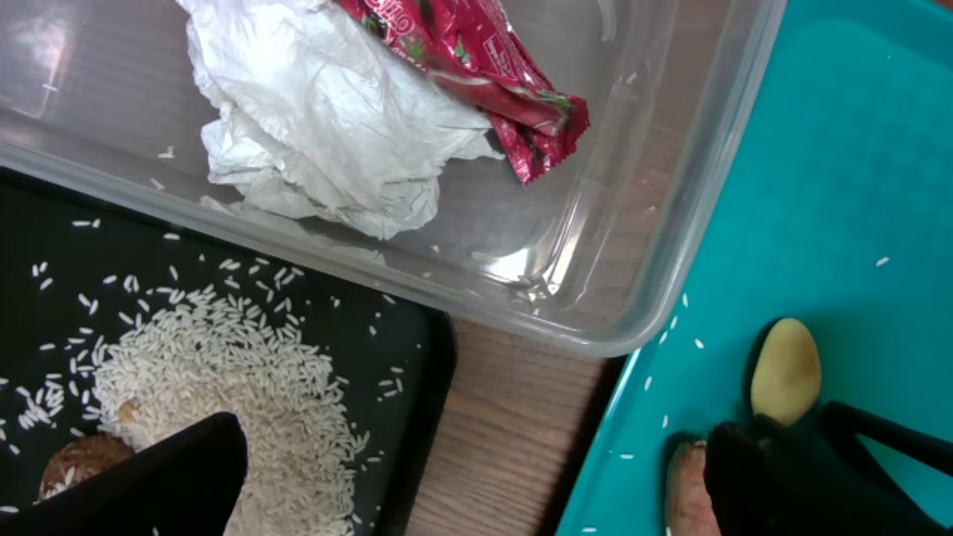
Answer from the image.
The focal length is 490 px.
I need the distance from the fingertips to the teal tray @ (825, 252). ~23.2 cm
